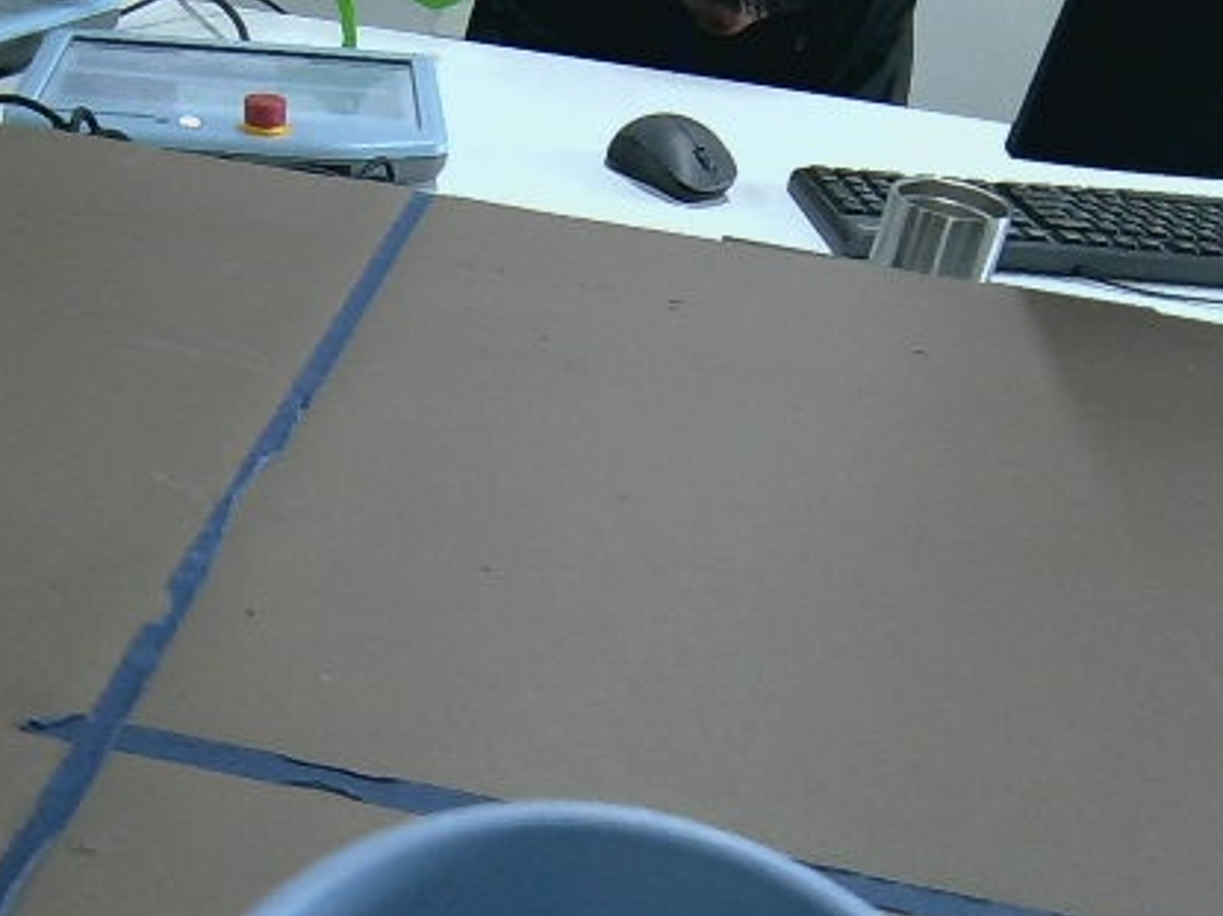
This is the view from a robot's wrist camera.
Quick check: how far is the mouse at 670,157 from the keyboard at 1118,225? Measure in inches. 12.3 inches
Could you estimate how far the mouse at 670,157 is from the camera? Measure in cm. 96.4 centimeters
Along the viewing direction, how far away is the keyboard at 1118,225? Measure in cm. 94.5 centimeters
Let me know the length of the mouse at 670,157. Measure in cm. 9.4 centimeters
